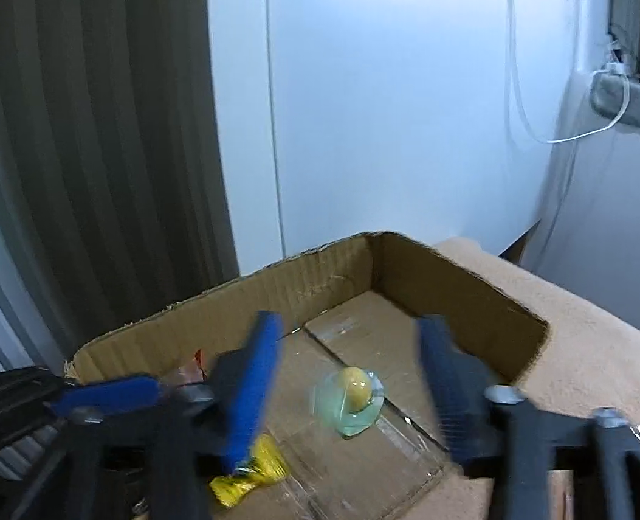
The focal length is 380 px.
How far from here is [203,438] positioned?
70 millimetres

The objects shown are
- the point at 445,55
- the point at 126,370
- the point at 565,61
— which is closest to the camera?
the point at 126,370

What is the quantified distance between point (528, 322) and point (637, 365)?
144 millimetres

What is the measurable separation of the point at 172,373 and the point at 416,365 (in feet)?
0.56

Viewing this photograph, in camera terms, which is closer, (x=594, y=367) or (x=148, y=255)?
(x=594, y=367)

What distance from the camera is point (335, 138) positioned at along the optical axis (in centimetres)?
26.5

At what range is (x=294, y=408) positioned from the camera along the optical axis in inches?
9.24

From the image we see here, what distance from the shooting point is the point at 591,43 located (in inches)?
20.54

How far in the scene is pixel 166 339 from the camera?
0.23 metres

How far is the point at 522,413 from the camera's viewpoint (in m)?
0.07

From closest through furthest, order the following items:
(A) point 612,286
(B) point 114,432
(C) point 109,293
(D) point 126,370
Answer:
(B) point 114,432 → (D) point 126,370 → (C) point 109,293 → (A) point 612,286

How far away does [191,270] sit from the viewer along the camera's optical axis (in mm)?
382

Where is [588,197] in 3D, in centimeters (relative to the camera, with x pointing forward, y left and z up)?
(59.0, -52.5, 11.3)

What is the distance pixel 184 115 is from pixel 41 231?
0.17 meters

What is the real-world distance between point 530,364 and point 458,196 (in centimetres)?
26.9

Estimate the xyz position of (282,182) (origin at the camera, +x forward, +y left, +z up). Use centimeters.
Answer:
(25.0, 2.6, 5.2)

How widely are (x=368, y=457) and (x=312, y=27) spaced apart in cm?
26.9

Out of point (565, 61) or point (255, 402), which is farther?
point (565, 61)

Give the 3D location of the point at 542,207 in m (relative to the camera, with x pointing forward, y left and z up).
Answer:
(0.671, -0.458, 0.101)

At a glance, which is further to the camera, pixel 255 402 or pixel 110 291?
pixel 110 291

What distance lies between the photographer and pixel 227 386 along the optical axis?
0.08 meters

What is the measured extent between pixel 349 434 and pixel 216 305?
0.395ft

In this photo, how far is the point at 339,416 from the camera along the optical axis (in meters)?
0.23
